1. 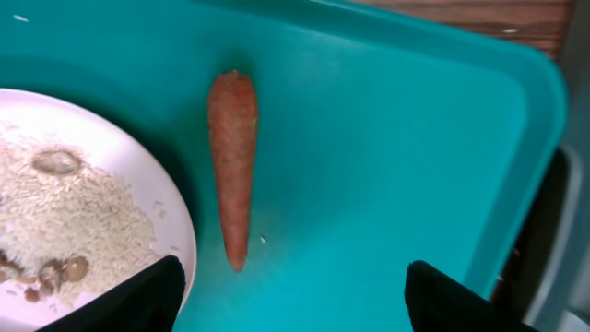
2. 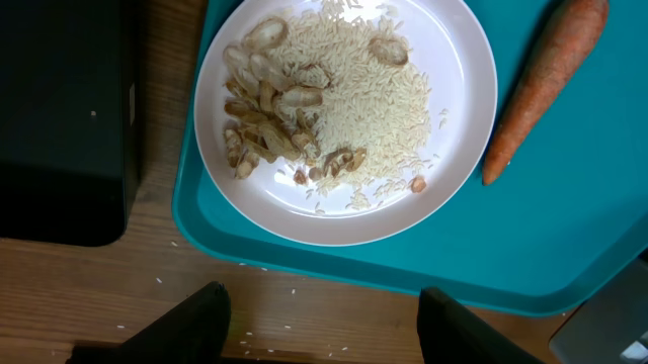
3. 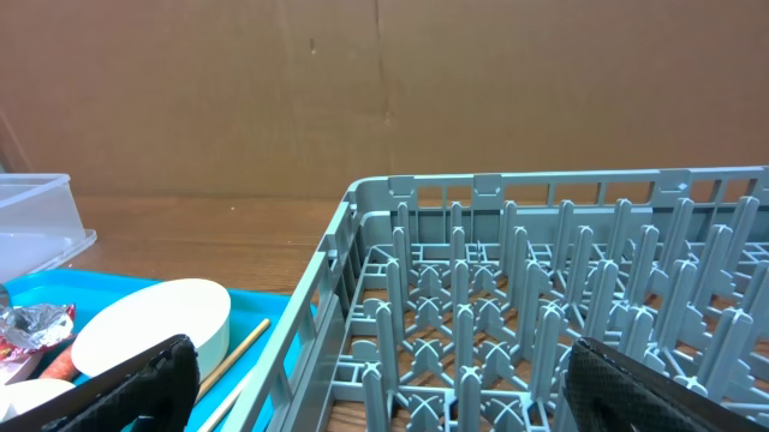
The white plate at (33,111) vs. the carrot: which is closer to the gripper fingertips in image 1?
The carrot
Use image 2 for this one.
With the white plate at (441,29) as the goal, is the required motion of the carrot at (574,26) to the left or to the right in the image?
Left
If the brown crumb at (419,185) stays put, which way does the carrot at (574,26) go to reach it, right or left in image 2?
Left
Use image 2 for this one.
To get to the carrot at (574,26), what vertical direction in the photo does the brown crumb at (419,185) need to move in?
Up
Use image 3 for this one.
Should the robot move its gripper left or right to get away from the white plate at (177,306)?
Right
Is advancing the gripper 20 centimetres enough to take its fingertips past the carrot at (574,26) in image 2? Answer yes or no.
Yes
